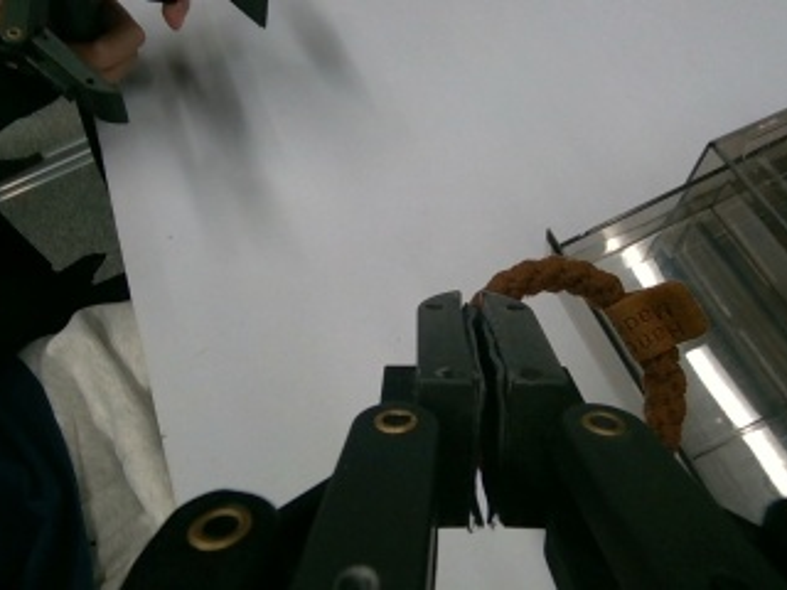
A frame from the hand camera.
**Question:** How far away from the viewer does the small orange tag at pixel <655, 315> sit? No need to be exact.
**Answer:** 0.09 m

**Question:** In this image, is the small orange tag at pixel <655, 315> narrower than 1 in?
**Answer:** yes

